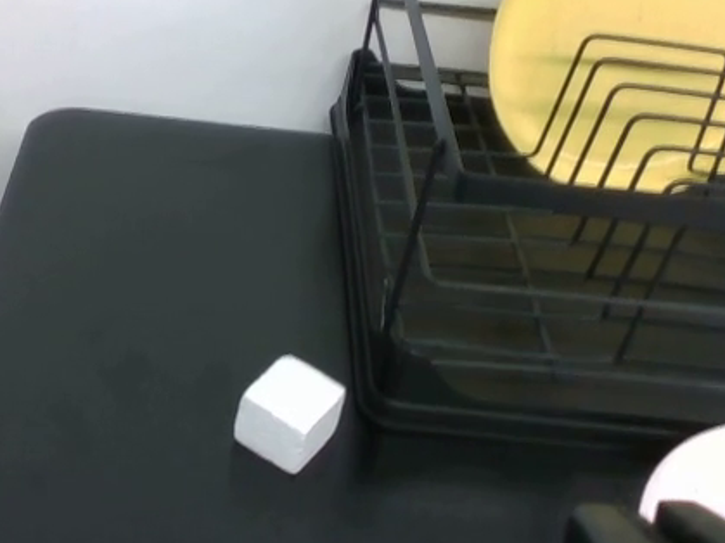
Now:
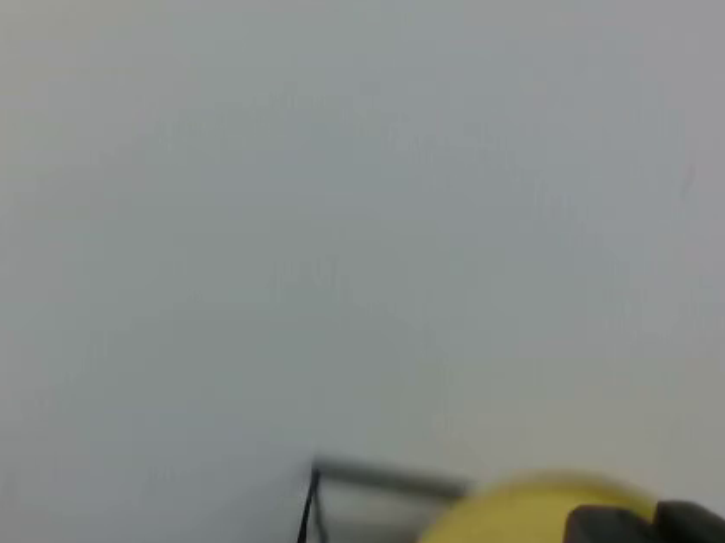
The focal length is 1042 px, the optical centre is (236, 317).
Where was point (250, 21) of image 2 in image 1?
out of view
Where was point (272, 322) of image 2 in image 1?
out of view
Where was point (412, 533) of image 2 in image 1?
[502, 1]
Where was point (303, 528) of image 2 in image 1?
[375, 0]
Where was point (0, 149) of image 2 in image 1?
out of view
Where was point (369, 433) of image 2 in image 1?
out of view
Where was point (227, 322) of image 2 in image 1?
out of view
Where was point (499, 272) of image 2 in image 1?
out of view
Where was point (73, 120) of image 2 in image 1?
out of view
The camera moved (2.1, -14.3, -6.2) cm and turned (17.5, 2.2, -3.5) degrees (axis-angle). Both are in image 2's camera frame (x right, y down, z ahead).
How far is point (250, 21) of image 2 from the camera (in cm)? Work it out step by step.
Match in image 1: out of view, so can't triangulate
Estimated depth ≈ 61.5 cm
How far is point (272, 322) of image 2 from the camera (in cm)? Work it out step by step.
Match in image 1: out of view, so can't triangulate
Estimated depth ≈ 70.0 cm
